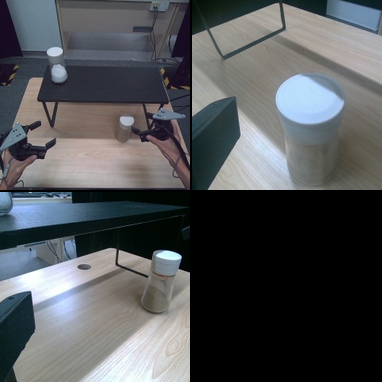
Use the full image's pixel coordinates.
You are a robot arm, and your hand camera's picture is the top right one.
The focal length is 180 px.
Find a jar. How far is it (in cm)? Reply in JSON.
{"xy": [310, 128], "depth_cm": 18.3}
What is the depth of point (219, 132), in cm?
7.7
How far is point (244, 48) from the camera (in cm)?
60.3
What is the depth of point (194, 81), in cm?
48.5
